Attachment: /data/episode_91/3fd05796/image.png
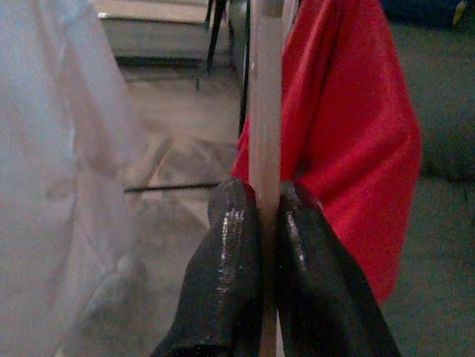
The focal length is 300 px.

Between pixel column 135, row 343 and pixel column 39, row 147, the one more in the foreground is pixel column 39, row 147.
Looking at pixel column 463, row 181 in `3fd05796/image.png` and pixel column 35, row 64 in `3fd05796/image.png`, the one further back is pixel column 463, row 181 in `3fd05796/image.png`.
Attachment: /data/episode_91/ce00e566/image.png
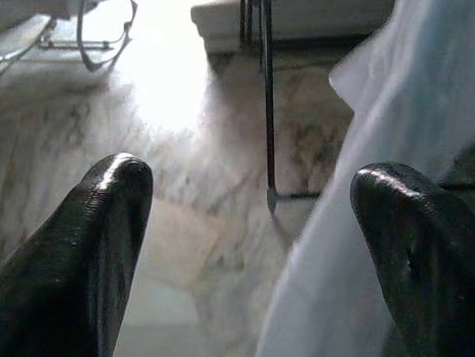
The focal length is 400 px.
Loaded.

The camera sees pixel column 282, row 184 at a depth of 1047 mm.
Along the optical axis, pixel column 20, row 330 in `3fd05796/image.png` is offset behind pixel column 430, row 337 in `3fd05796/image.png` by 83 mm.
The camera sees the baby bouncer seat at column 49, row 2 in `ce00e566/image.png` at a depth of 1266 mm.
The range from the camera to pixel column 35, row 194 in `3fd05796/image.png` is 366 mm.
